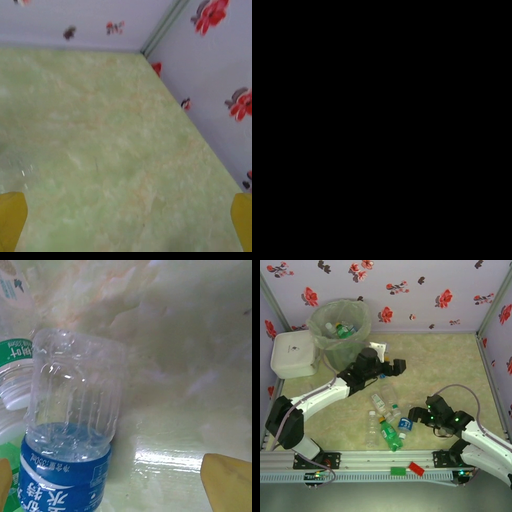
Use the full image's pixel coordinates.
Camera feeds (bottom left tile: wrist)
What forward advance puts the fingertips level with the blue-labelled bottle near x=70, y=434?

Roughly 0.041 metres ahead of the tips.

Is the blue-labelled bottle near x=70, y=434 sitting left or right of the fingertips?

I'm going with left.

